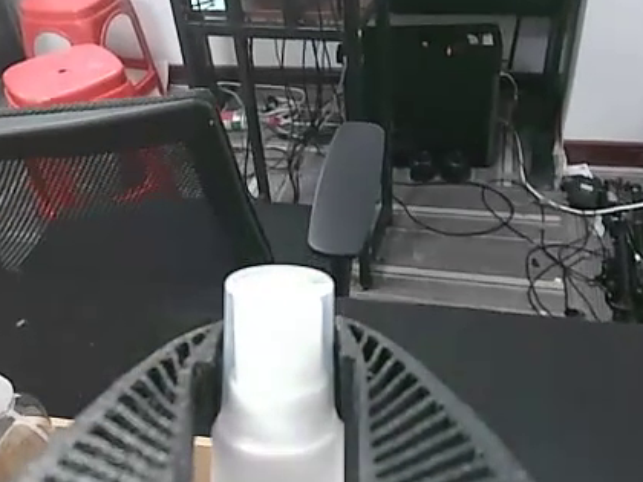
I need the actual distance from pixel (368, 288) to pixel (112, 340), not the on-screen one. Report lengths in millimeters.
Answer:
935 millimeters.
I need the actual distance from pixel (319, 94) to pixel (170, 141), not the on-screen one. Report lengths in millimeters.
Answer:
1612 millimeters.
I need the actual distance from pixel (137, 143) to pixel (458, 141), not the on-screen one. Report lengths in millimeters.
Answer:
1303 millimeters.
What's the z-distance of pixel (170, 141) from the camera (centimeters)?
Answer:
46.0 centimeters.
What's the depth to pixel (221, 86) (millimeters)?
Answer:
2133 millimeters.
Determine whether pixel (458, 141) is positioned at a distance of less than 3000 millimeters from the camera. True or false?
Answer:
True.
